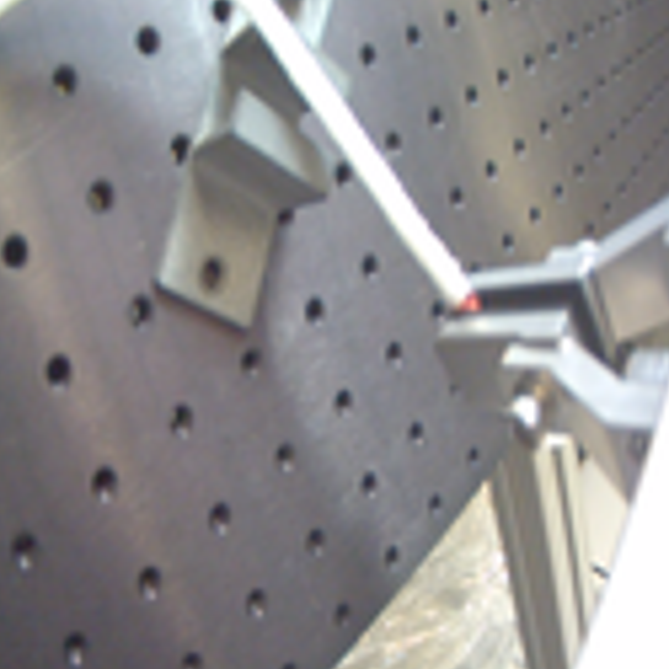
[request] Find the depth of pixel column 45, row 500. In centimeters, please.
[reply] 12.4 cm
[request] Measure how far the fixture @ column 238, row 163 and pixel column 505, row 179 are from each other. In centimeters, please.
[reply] 13.4 cm
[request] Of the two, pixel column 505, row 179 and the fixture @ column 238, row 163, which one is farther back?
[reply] Pixel column 505, row 179
